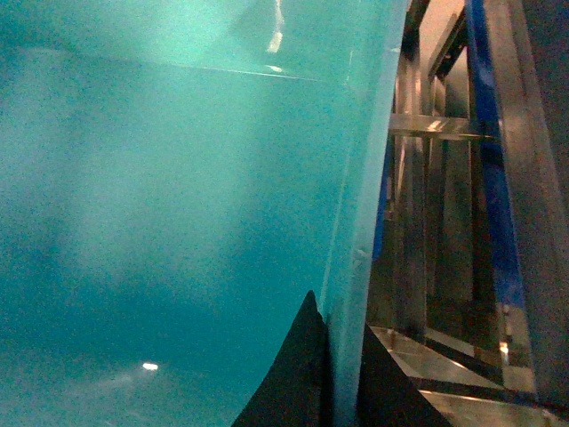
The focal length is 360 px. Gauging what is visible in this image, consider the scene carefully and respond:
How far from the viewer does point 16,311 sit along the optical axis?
17.7 cm

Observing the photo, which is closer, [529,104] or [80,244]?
[80,244]

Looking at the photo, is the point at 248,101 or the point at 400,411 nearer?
the point at 400,411

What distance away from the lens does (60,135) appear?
203 millimetres

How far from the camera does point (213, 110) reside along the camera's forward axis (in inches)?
7.83

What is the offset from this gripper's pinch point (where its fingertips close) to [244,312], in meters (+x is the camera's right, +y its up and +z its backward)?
(-0.032, -0.022, -0.070)

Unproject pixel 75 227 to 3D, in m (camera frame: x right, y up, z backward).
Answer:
(-0.117, -0.004, -0.191)

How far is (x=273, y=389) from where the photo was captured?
0.065 m

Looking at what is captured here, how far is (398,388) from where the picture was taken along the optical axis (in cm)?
6.6

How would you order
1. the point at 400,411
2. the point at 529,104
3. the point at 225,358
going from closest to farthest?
the point at 400,411 < the point at 225,358 < the point at 529,104

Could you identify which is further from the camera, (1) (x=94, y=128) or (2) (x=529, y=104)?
(2) (x=529, y=104)

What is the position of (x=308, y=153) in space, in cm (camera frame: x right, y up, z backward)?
(0.8, 3.6, -19.3)

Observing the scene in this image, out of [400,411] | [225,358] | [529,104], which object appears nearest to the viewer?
[400,411]

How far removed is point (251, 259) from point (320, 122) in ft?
0.281

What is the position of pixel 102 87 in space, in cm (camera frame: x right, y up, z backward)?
(-11.1, 7.7, -20.7)

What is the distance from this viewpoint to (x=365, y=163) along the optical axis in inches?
2.84

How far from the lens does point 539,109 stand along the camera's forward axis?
0.293m

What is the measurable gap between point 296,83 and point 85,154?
12.5cm

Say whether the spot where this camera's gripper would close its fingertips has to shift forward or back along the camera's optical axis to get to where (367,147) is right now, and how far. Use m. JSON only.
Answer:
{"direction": "back", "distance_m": 0.029}

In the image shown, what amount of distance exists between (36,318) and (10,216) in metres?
0.059

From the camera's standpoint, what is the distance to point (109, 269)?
0.602ft

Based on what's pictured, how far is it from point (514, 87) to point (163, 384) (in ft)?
1.153

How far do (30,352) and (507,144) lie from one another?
1.167ft

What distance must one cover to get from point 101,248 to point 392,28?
0.173m

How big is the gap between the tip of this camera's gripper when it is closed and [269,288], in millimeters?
75

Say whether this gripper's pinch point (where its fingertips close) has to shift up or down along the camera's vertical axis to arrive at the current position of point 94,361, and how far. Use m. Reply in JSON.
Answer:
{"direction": "down", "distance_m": 0.045}

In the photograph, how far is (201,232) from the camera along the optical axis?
185 millimetres
